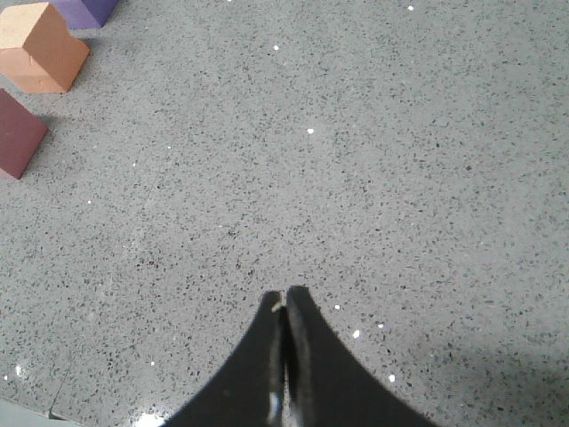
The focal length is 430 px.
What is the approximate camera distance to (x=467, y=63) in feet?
1.095

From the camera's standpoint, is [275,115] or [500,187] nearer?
[500,187]

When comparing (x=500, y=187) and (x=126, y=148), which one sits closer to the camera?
(x=500, y=187)

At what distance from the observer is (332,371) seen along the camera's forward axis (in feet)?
0.248

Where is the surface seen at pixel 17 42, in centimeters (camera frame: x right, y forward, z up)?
(-25.3, 41.0, 15.1)

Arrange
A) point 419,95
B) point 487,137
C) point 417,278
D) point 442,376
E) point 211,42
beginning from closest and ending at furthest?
point 442,376 → point 417,278 → point 487,137 → point 419,95 → point 211,42

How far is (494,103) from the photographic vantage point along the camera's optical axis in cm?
31.0

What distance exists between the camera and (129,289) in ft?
1.055

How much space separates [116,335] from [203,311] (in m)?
0.066

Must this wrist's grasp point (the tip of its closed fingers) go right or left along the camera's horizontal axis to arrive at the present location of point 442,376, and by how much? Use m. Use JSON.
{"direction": "right", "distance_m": 0.083}

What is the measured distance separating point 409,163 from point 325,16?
183mm

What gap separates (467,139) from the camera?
0.302m

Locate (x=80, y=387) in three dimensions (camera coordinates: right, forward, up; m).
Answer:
(-0.139, 0.295, -0.123)

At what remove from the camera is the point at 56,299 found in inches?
13.24

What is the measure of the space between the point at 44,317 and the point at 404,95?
32.1 centimetres

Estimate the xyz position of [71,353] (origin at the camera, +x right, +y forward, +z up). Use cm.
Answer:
(-15.2, 30.9, -10.5)

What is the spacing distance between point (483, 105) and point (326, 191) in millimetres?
127

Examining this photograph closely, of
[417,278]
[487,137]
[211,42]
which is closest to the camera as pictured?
[417,278]

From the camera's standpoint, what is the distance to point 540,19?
335 mm

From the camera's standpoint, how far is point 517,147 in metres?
0.289

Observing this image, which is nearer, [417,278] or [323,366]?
[323,366]

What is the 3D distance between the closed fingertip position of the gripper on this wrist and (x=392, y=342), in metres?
0.155

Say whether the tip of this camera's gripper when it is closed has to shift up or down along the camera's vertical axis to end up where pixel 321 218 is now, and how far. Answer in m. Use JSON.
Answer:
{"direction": "up", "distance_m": 0.022}

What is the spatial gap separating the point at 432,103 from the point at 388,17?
0.107m

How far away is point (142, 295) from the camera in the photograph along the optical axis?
316mm

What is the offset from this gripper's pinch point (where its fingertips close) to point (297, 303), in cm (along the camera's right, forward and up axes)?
(0.2, -1.5, 0.8)

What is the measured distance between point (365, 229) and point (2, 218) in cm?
32.8
